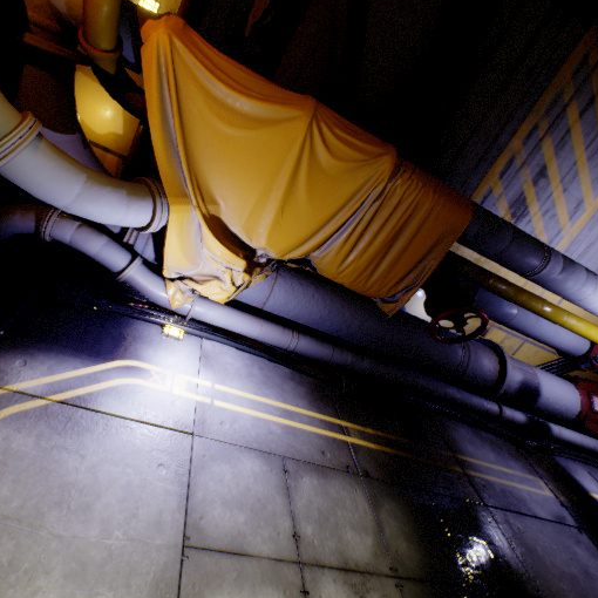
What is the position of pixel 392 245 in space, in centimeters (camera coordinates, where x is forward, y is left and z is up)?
(435, -107, 63)

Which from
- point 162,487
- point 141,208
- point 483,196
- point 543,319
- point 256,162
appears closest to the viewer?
point 162,487

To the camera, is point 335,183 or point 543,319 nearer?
point 335,183

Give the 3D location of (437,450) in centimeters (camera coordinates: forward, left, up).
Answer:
(431, -150, -163)

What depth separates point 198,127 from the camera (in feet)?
10.4

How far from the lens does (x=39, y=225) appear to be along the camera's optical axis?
3068 mm

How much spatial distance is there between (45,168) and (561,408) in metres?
7.41

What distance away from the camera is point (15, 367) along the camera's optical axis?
8.13ft

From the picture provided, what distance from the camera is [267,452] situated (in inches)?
119

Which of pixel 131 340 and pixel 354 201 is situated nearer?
pixel 131 340

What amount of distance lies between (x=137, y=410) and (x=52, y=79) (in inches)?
113

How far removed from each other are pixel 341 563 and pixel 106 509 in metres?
1.53

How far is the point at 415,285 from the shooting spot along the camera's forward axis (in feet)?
15.1

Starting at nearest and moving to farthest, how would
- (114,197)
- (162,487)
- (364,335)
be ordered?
(162,487), (114,197), (364,335)

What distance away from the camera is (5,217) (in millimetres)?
2997

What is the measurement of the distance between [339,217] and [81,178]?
245 cm

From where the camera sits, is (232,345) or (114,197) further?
(232,345)

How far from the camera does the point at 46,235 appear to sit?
309 centimetres

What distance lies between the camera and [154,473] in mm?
2406

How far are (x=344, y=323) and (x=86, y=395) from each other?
2.93 m

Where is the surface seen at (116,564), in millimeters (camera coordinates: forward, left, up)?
(1930, 910, -1310)

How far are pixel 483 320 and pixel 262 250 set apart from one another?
2.92 meters

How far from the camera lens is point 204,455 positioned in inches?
106
